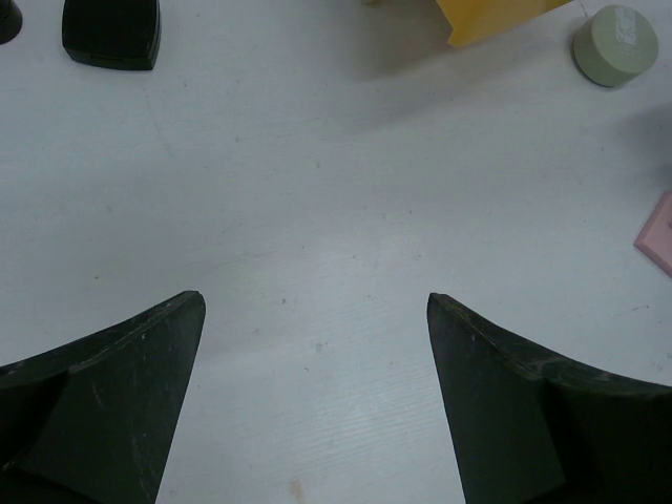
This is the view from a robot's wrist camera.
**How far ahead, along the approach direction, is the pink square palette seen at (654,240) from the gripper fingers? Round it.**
18 centimetres

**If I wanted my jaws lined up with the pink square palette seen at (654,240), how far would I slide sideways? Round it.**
32 centimetres right

